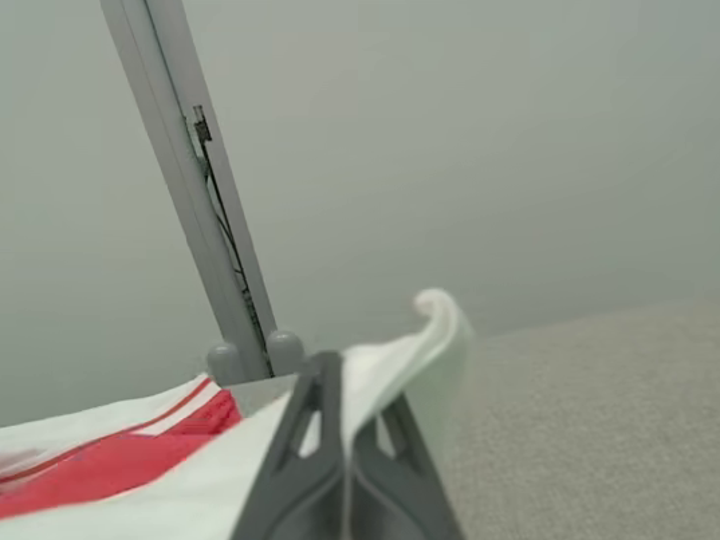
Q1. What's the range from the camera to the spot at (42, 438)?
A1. Its depth is about 33.0 centimetres.

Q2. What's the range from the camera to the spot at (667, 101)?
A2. Its depth is about 63.4 centimetres.

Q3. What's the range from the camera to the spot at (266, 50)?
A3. Its depth is about 61.1 centimetres.

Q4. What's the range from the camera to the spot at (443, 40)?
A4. Its depth is about 61.0 centimetres.

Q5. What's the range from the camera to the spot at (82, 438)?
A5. Its depth is about 33.0 centimetres.

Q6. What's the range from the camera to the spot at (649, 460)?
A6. Its depth is about 31.6 centimetres.

